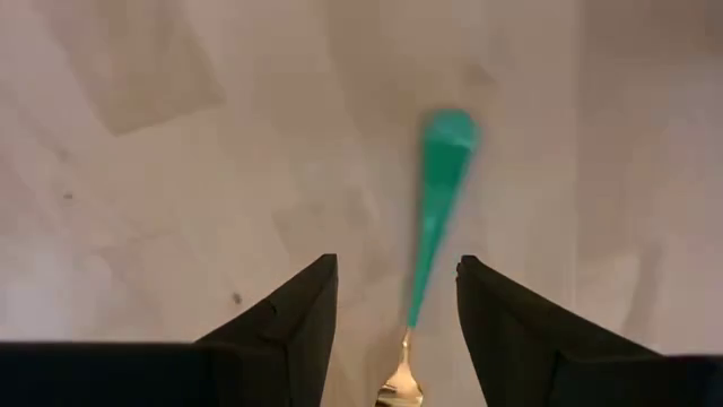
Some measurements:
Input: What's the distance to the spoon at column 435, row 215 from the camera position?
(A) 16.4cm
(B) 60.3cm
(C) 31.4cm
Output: A
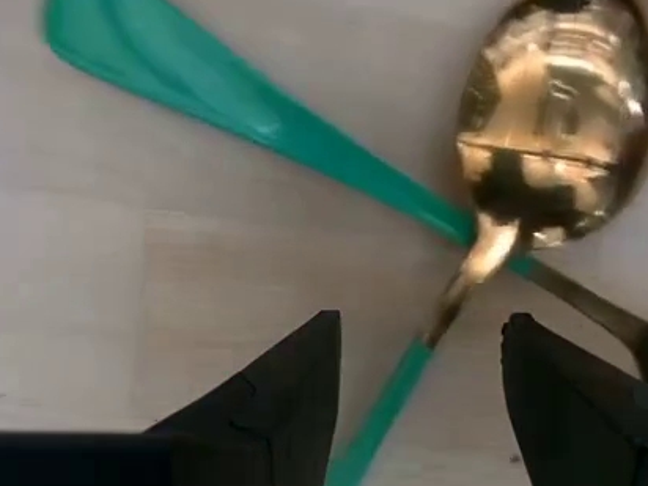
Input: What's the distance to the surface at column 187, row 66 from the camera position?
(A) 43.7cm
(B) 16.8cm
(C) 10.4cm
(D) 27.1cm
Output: C
